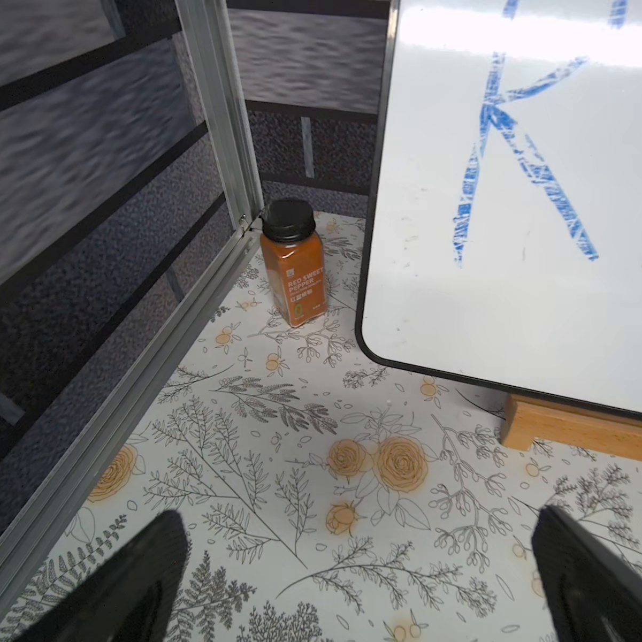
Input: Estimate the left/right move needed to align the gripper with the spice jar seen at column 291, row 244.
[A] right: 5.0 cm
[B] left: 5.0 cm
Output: B
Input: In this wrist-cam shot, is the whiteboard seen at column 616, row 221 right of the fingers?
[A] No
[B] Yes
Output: B
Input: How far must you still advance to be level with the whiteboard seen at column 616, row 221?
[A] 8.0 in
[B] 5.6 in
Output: B
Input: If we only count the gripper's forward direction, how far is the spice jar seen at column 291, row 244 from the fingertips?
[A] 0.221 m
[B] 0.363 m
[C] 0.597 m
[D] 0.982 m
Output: A
